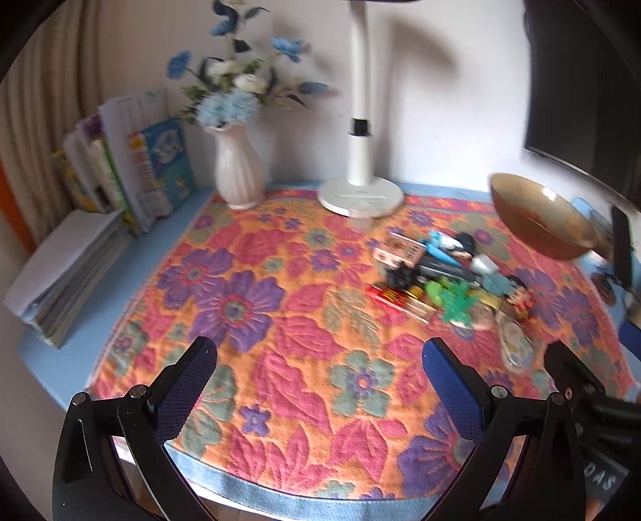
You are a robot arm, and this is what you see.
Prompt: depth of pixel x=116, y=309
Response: roughly 10.6 inches

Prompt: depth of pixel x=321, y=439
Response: roughly 6.2 inches

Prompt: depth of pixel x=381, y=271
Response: roughly 11.6 inches

